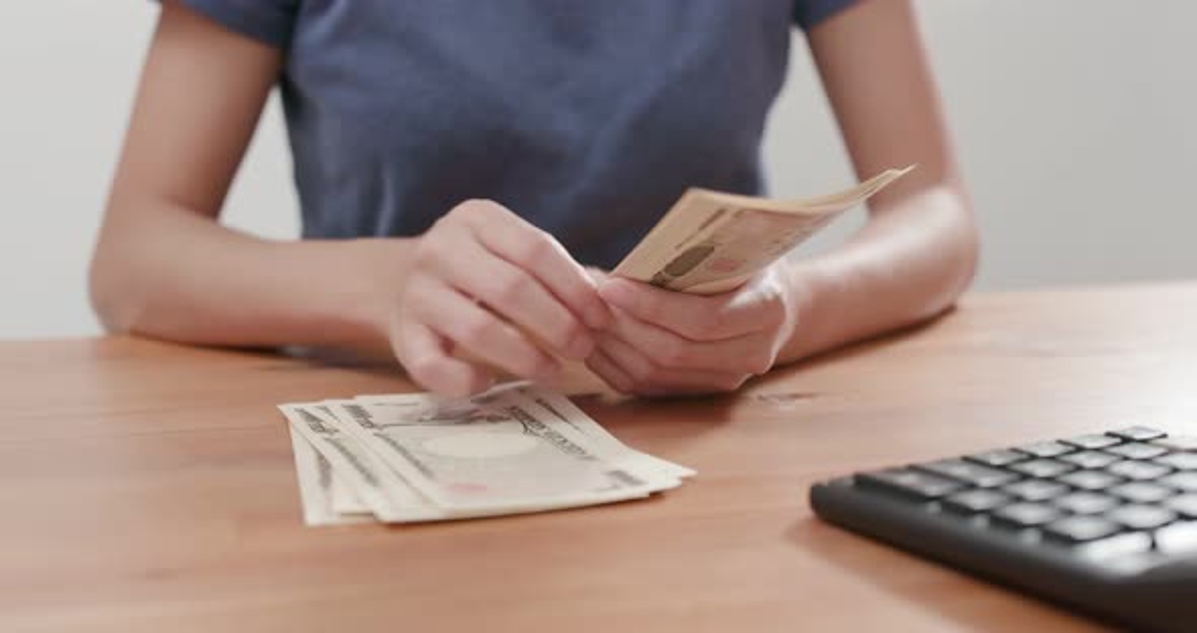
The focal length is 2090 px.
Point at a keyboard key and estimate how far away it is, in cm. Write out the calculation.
Position in the image: (909, 483)
Edge pixels: (857, 477), (960, 487)
Span in the image = sqrt((960 - 857)^2 + (487 - 477)^2) = 103 px
Physical span ≈ 3.8 cm
Distance = focal length * physical span / span in the image = 2090 * 3.8 / 103 = 77.1 cm
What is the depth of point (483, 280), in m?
0.93
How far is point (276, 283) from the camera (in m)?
1.11
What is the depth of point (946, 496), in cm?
75.1
